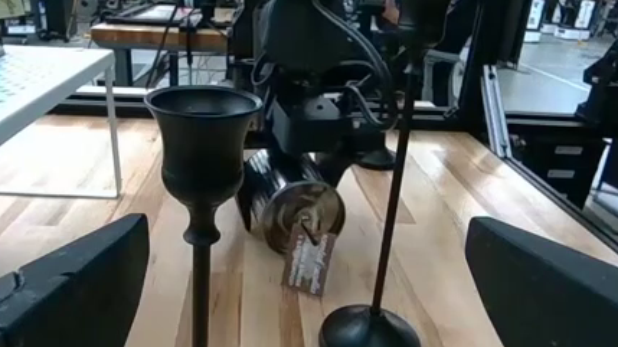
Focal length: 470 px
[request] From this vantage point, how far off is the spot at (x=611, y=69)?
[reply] I'd say 0.718 meters.
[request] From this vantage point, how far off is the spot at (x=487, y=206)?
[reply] I'd say 0.538 meters.
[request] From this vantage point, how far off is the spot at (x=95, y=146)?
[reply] I'd say 0.610 meters.
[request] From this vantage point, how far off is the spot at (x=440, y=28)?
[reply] I'd say 0.239 meters.
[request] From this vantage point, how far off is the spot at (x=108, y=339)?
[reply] I'd say 0.083 meters.
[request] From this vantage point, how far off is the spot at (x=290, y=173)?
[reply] I'd say 0.401 meters.
